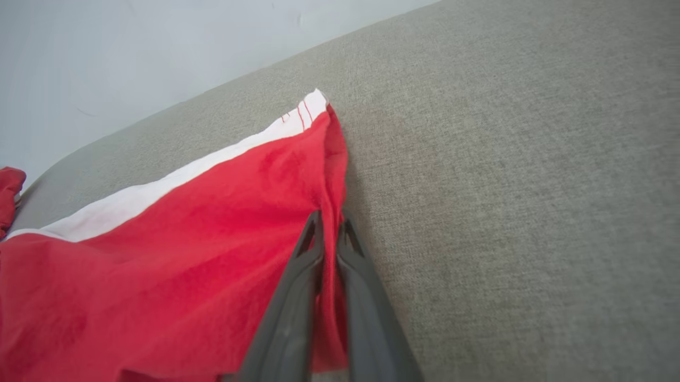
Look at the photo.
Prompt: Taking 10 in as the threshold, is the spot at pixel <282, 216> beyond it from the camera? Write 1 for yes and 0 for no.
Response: 0

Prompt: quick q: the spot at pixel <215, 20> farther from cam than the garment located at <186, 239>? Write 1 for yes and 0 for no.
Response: 1

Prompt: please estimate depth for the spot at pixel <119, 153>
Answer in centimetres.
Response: 27.9 cm.

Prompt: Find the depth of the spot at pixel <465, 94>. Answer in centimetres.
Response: 15.6 cm, roughly.

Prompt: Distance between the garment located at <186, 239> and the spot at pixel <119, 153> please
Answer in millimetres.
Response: Best guess: 214 mm.

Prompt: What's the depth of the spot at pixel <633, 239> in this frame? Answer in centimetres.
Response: The depth is 8.9 cm.

